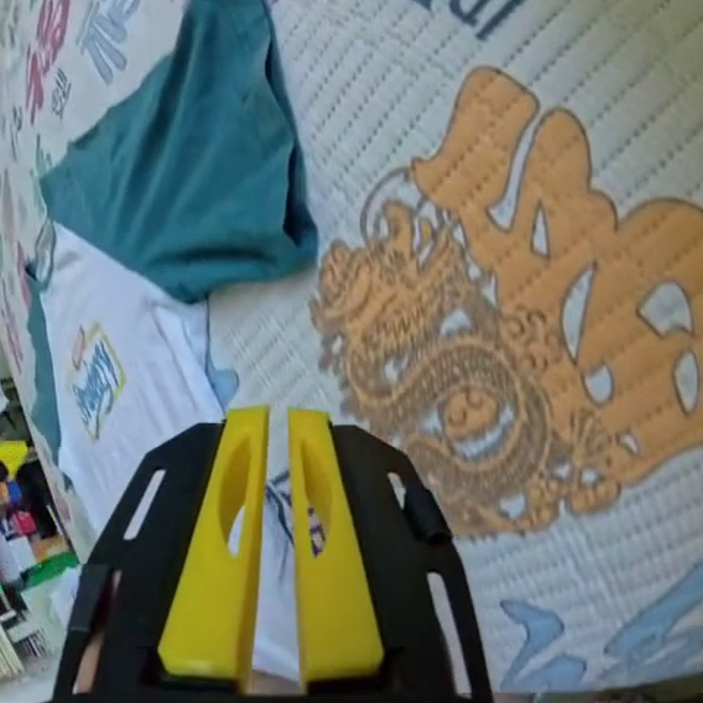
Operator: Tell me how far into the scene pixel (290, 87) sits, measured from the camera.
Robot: About 19.1 cm from the camera.
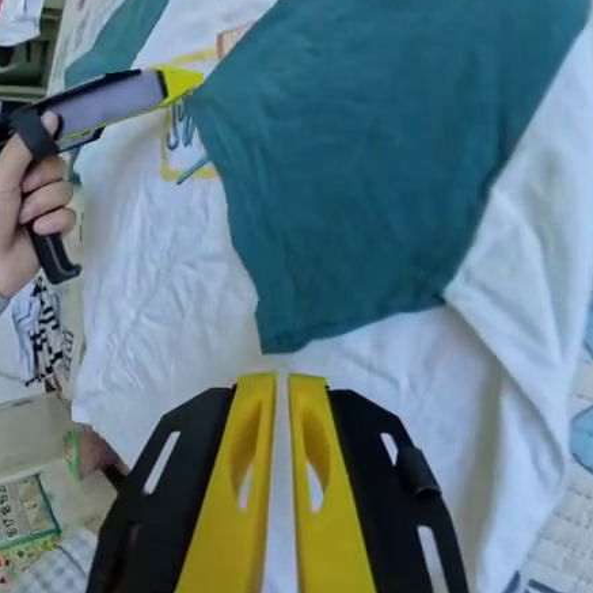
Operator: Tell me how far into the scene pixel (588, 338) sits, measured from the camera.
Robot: About 11.7 cm from the camera.
